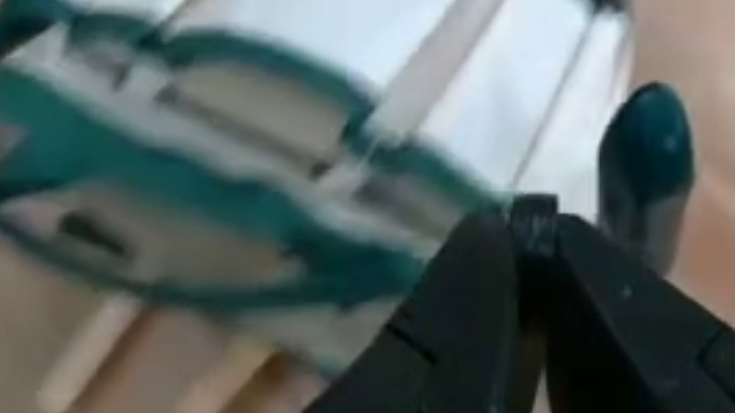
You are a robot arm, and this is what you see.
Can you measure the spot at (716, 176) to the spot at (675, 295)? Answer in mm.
Estimated: 293 mm.
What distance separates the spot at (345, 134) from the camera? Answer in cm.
Close to 26.7 cm.
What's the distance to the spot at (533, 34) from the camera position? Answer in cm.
Depth: 28.2 cm.
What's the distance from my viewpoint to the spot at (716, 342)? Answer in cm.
Roughly 7.1 cm from the viewpoint.
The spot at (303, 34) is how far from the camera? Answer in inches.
10.9 in.
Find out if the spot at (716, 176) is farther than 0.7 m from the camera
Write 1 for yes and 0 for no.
0
